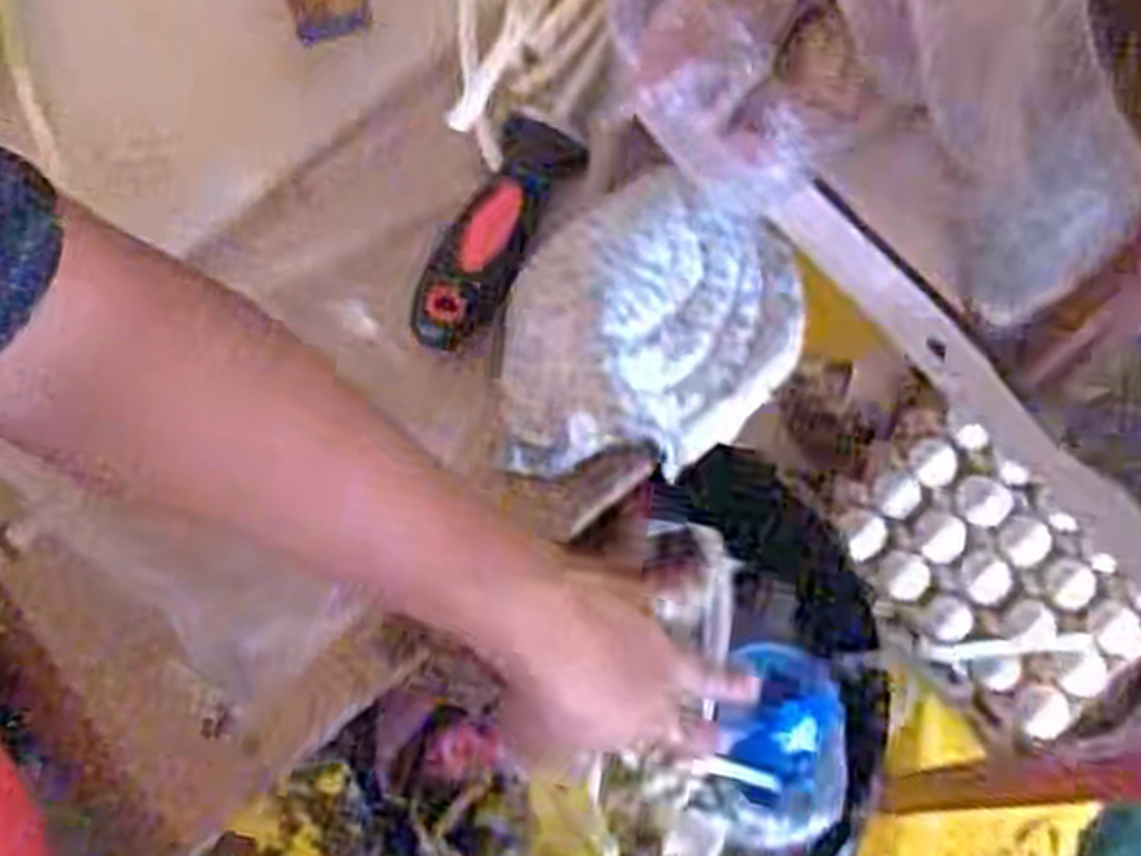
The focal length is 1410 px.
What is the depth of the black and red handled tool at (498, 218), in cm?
63.0
